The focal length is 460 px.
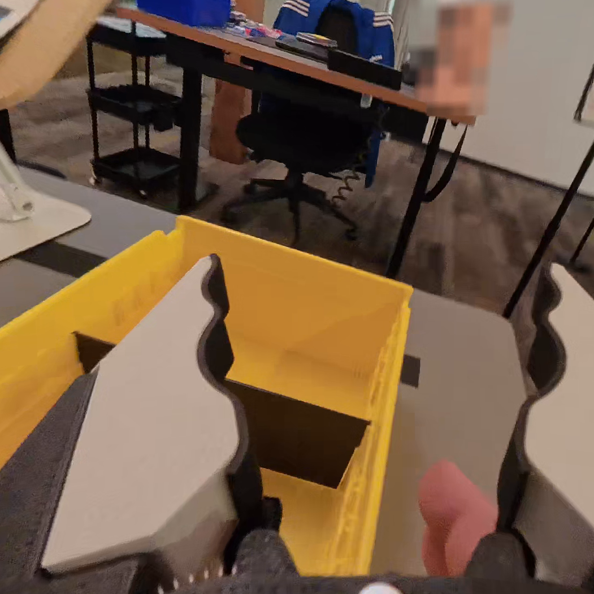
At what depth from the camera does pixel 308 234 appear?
2.32 m

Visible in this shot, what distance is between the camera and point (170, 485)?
0.233 feet

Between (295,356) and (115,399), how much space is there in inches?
14.13

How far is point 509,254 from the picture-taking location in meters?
2.61

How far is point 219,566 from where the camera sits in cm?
7.5

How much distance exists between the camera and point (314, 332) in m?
0.43

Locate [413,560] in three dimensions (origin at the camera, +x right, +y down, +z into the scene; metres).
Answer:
(0.080, 0.176, 0.292)

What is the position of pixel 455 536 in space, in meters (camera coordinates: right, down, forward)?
(0.048, 0.071, 0.128)

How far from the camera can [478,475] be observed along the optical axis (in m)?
0.35

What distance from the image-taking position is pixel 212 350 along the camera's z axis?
0.10 meters

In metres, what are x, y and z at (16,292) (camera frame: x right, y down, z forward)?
(-0.242, -0.003, 0.464)

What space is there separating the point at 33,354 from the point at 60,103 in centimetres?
343.5

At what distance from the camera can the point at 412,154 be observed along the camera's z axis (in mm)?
4058

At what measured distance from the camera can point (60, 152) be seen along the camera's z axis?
257.0cm

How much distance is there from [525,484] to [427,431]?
0.35m
